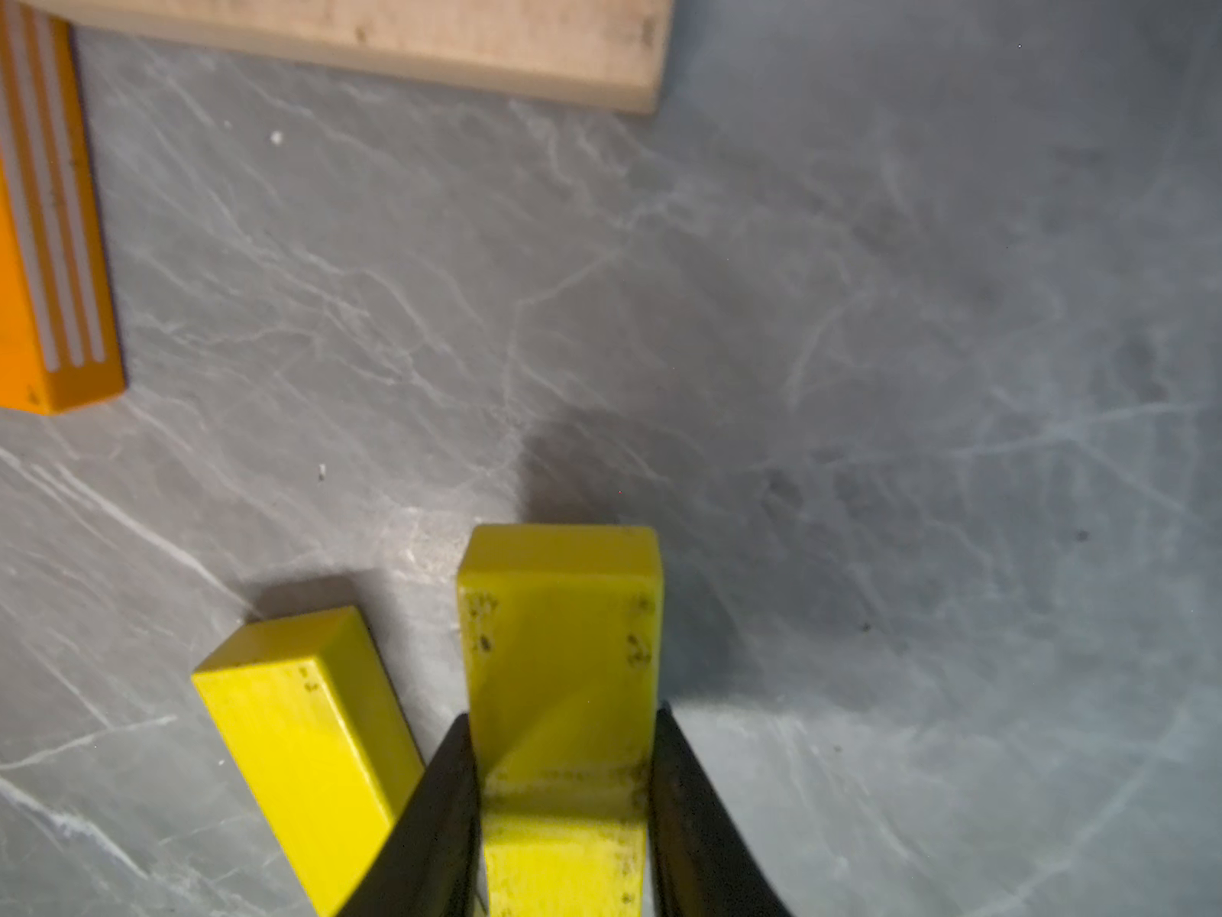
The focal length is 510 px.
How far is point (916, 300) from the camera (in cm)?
7.6
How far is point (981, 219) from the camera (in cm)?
7.2
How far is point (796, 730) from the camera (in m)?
0.101
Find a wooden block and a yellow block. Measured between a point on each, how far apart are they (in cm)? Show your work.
Wooden block: pixel (579, 52), depth ≈ 5.9 cm
Yellow block: pixel (559, 587), depth ≈ 7.1 cm
Gap across the image ≈ 6.1 cm
Depth gap = 7.1 − 5.9 = 1.2 cm
Total distance = √(gap across the image² + depth gap²) = √(6.1² + 1.2²) = 6.2 cm
